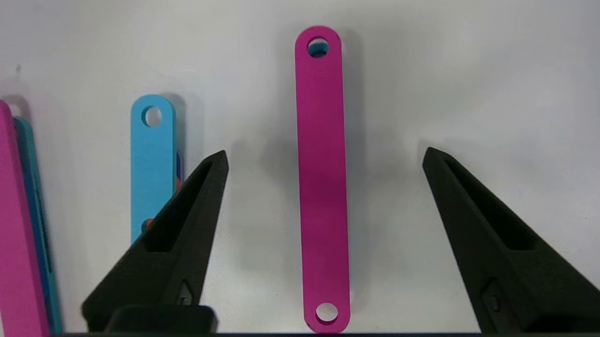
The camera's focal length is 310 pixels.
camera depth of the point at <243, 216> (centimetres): 14.3
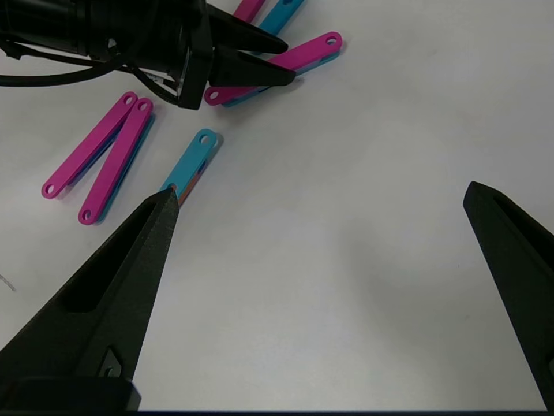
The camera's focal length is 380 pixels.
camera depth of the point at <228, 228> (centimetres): 30.3
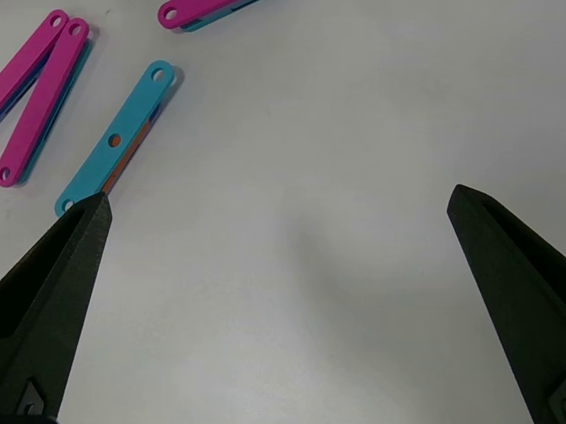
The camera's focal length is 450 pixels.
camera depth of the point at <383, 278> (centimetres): 23.0
